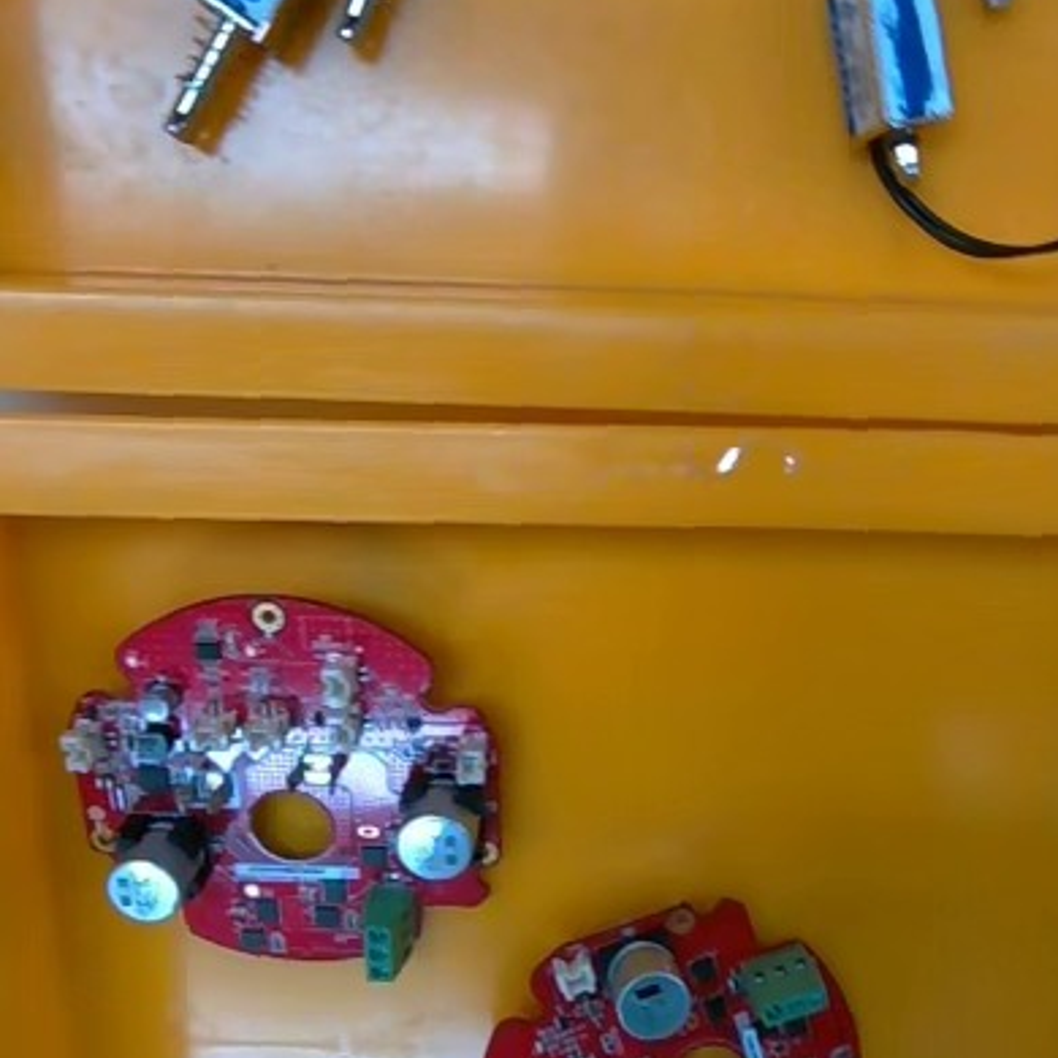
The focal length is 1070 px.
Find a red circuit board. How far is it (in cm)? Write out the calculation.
Pixel: (242, 703)
Edge pixels: (129, 639), (437, 904)
Span in pixels = sqrt((437 - 129)^2 + (904 - 639)^2) = 406 px
True span: about 8.7 cm
Depth = focal length * true span / span in pixels = 1070 * 8.7 / 406 = 22.9 cm
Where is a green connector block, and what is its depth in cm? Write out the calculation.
Pixel: (779, 986)
Edge pixels: (750, 1001), (820, 971)
Span in pixels = sqrt((820 - 750)^2 + (1001 - 971)^2) = 76 px
True span: about 1.7 cm
Depth = focal length * true span / span in pixels = 1070 * 1.7 / 76 = 23.9 cm
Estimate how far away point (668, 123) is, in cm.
20.4
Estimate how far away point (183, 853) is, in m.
0.225
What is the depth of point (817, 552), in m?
0.225
